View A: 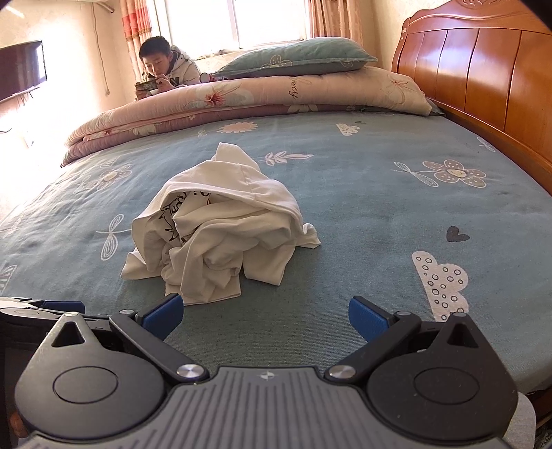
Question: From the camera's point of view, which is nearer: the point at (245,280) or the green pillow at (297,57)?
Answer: The point at (245,280), I think.

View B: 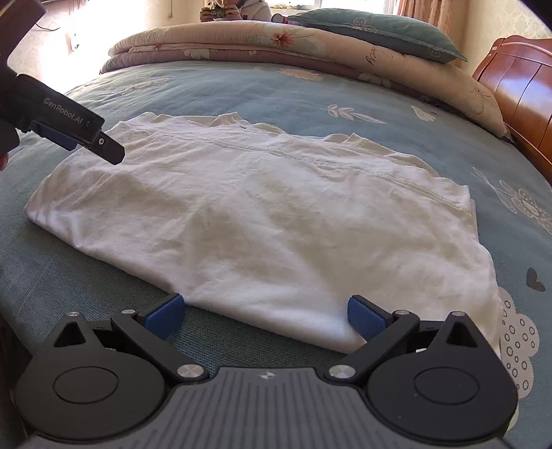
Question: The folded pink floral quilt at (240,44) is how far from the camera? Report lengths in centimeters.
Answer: I'd estimate 79.6 centimetres.

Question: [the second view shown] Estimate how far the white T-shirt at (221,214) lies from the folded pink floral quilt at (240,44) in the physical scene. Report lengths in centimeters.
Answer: Somewhere around 95.4 centimetres.

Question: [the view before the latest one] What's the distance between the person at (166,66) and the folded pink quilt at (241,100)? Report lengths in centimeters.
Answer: About 71.2 centimetres, straight-line.

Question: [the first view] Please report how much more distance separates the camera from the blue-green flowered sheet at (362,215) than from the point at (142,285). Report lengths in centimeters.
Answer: Around 5.7 centimetres deeper.

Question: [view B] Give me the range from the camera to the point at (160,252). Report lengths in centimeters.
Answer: 17.1 centimetres.

